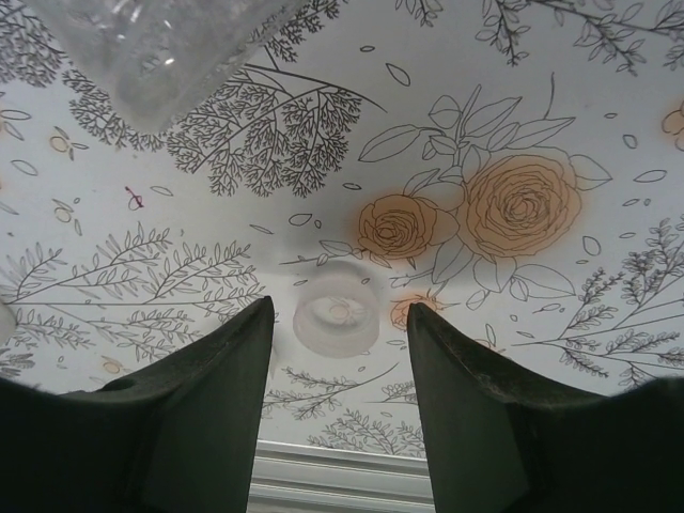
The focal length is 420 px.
The image puts the spot at (184, 391) at a depth of 70 mm.
The spot at (491, 228) lies at a distance from the spot at (424, 78) of about 55 mm.
The spot at (424, 78) and the spot at (166, 395) differ in depth, and the closer of them is the spot at (166, 395).
Along the camera's viewing axis, the spot at (491, 228) is 144 mm out.
The image puts the worktop at (556, 129) at a depth of 125 mm.
The range from the camera to the spot at (89, 123) is 134 mm.
The range from the camera to the spot at (453, 378) is 86 mm.
The distance between the lens and the spot at (56, 119) is 134 mm.
